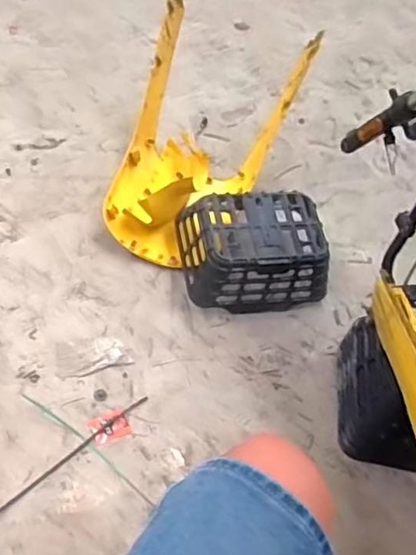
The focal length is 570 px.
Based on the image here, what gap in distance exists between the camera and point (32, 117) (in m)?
1.588

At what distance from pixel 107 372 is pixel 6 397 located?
0.202 meters

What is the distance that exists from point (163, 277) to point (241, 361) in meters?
0.268

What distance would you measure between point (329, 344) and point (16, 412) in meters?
0.670

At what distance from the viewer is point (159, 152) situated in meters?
1.487

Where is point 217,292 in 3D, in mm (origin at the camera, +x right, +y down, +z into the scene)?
(16, 36, 1201)

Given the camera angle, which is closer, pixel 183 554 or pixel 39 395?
pixel 183 554

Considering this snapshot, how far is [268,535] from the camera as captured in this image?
1.433 ft

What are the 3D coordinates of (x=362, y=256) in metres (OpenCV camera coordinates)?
(0.364, -0.043, 1.440)

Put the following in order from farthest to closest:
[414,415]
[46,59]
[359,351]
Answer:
[46,59] > [359,351] > [414,415]

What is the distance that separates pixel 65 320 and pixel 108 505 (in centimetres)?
40.5

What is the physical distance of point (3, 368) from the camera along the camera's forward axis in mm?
1065

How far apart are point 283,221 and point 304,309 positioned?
0.203m

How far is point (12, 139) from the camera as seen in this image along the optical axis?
4.981ft

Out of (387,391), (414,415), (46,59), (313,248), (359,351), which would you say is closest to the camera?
(414,415)

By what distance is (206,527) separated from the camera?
44.0cm

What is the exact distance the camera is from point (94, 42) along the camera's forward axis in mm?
1885

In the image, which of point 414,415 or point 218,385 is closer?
point 414,415

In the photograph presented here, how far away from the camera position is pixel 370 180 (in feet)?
5.283

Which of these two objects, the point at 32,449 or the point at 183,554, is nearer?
the point at 183,554

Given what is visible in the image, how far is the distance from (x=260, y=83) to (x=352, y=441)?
3.869ft

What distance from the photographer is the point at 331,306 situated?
1.324 meters

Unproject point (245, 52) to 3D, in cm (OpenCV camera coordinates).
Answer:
(11.0, -71.5, 195.0)
